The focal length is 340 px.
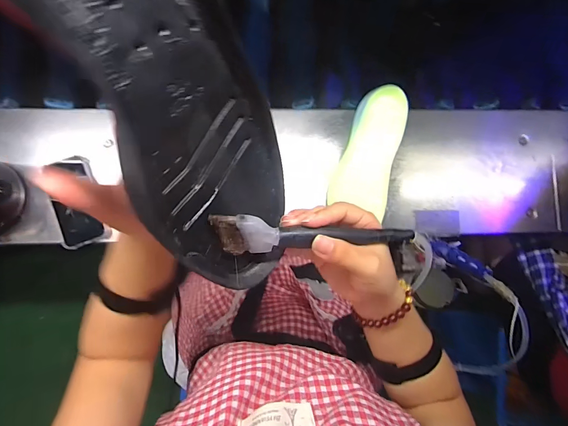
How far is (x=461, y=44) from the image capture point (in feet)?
2.450

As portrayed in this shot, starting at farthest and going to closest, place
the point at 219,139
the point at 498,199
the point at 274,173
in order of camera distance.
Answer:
the point at 498,199 → the point at 274,173 → the point at 219,139

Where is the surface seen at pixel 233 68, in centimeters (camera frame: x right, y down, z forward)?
(-3.1, -8.8, 20.5)

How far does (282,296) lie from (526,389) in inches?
27.09

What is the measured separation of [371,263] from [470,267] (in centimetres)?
31.4

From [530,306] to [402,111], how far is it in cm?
54.6

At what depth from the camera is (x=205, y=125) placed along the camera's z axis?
0.704 feet

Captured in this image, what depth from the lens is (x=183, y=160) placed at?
8.26 inches

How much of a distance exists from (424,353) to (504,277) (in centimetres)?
62.5

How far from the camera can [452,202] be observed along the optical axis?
62.9 cm

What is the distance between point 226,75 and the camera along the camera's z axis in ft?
0.674

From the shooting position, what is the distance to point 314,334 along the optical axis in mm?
468

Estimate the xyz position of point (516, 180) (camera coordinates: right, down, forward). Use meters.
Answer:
(0.439, -0.062, 0.633)

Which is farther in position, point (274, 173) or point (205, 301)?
point (205, 301)

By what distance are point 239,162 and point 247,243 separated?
6.1 centimetres

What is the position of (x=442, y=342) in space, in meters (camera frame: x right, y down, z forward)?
(0.498, 0.410, 1.057)

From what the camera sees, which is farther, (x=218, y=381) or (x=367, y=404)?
(x=218, y=381)

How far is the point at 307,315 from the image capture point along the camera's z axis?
48.7 centimetres

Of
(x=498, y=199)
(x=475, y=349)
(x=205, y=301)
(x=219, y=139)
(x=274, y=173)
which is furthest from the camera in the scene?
(x=475, y=349)

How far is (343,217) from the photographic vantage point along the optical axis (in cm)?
27.2

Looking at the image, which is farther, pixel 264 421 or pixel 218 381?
pixel 218 381

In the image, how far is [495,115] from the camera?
26.05 inches

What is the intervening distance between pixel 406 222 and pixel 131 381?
1.629ft
